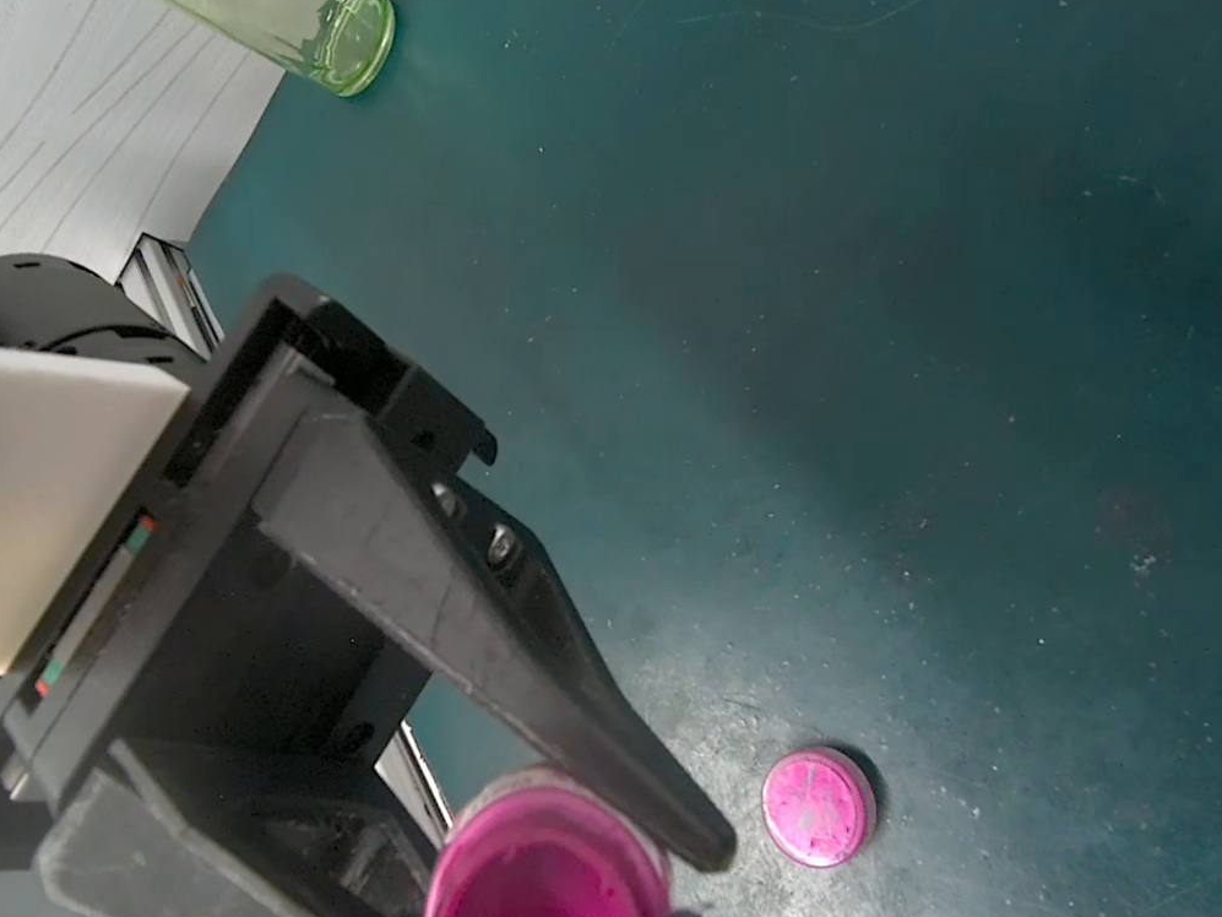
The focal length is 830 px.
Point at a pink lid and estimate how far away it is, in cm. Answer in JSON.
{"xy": [820, 795], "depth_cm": 26.4}
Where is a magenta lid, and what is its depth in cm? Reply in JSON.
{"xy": [550, 882], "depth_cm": 9.1}
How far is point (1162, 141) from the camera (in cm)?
24.4
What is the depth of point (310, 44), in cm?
43.8
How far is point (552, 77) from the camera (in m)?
0.394
